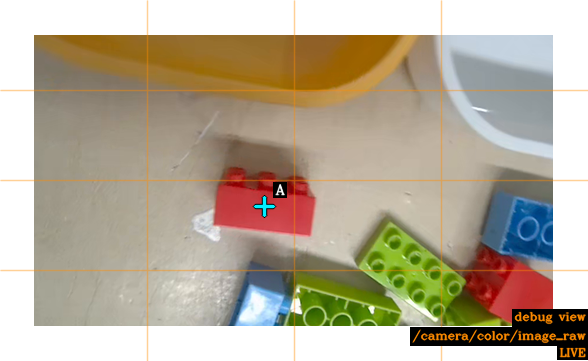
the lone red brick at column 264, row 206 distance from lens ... 19.1 centimeters
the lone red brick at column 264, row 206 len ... 4.7 centimeters
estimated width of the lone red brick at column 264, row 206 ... 2.8 centimeters
